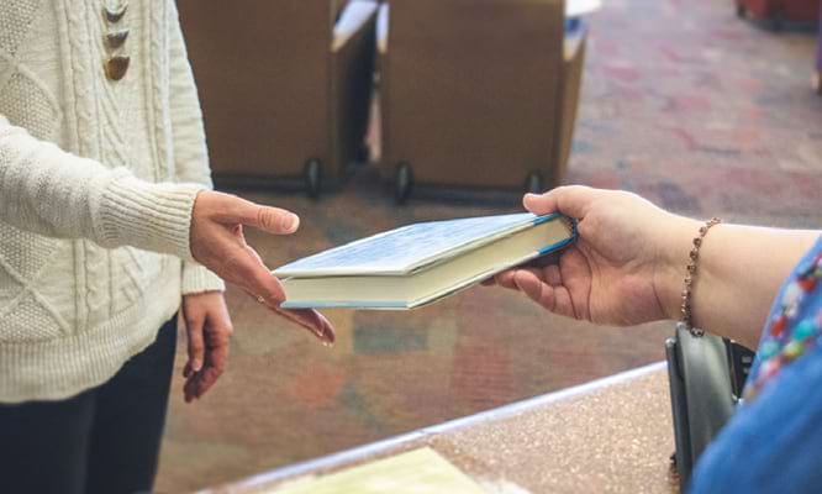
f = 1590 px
[request] What's the camera depth reading for pixel x=796, y=373? Use inches. Roughly is fine. Don't use digits.
[reply] Twenty-seven inches.
[request] How far from the book at x=421, y=262 is the beaded bracelet at x=690, y=280? Use inches. Roughly is fine. Don't use digits.
[reply] Eight inches.
[request] how far away is pixel x=149, y=290 from pixel x=796, y=373
Use inches. Roughly is fine. Don't use digits.
[reply] Twenty-six inches.
[request] how far away is the book at x=421, y=262 from the camera in this shot
Use inches. Roughly is fine. Don't use digits.
[reply] Thirty-seven inches.
[request] Need to know the nearer one: pixel x=149, y=290 or pixel x=681, y=255.
[reply] Pixel x=681, y=255.
